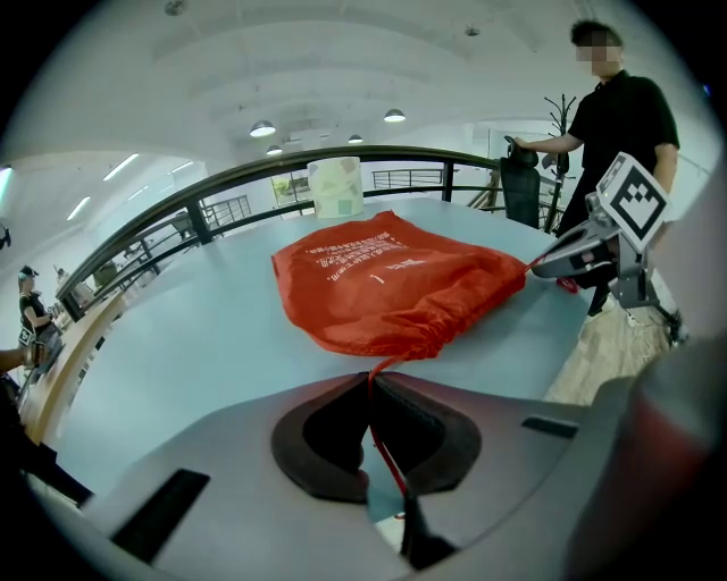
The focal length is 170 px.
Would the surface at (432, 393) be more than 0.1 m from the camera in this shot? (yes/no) no
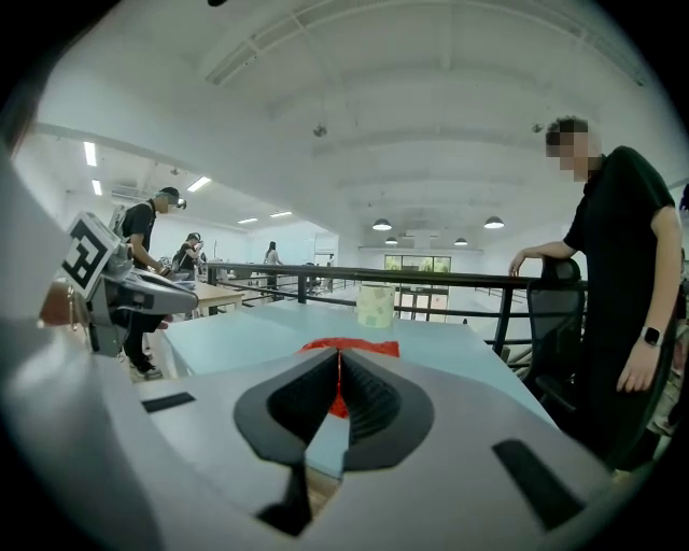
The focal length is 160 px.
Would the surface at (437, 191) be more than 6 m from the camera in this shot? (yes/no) no
